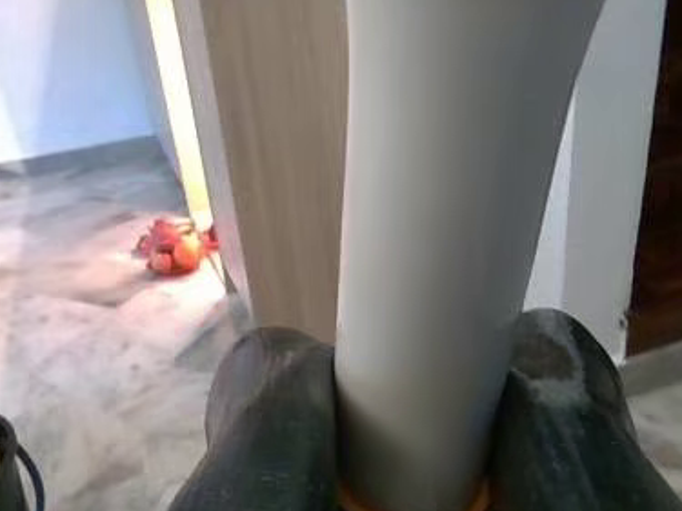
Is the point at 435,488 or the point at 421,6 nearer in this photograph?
the point at 421,6

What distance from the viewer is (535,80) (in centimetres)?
6.5

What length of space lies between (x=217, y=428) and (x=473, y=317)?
0.03 meters

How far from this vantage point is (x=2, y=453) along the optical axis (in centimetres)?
99.0

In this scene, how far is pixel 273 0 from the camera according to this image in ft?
4.20

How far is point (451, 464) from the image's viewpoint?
0.272 ft

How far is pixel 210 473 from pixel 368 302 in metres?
0.02

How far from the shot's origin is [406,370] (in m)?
0.08

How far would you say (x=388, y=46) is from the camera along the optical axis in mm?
65

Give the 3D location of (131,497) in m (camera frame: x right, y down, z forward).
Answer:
(-0.350, 0.404, 1.213)

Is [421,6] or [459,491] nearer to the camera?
[421,6]

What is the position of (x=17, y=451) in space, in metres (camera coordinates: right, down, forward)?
(-0.442, 0.268, 0.998)

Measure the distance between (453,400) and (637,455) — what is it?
19mm

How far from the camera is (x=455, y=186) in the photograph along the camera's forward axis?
2.66 inches

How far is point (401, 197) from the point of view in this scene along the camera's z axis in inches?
2.73

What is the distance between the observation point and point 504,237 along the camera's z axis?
7.1 centimetres

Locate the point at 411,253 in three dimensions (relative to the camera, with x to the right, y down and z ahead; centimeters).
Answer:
(0.7, 0.0, 7.1)
